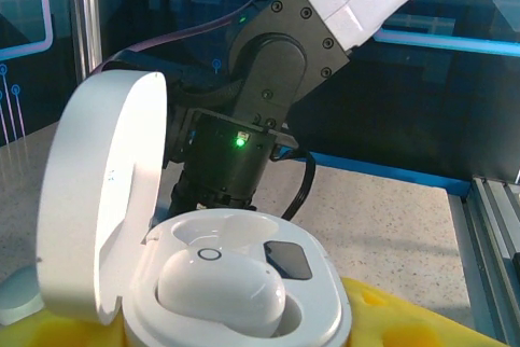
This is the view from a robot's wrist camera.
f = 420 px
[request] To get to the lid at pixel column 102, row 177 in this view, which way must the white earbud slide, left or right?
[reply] left
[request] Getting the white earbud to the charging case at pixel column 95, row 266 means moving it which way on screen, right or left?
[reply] left
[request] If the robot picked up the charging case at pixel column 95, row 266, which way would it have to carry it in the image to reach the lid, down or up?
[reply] up
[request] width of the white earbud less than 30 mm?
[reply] Yep.
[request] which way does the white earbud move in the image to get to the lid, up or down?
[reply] up
